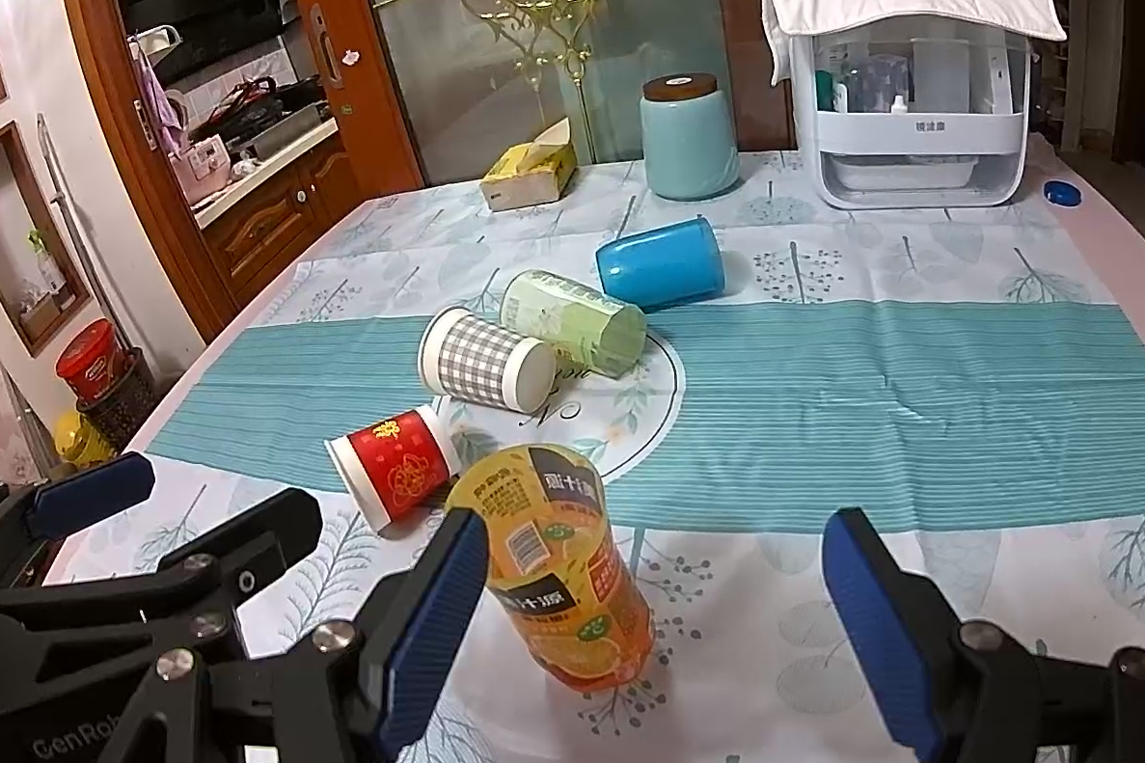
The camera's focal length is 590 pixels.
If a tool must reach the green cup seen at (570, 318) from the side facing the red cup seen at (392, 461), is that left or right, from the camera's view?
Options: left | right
left
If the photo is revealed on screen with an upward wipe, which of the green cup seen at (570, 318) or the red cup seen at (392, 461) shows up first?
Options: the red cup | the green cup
the red cup
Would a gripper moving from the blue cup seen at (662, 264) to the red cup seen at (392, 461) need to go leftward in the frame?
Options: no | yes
yes
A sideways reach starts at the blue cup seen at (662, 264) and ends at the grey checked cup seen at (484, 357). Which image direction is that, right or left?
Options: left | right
left
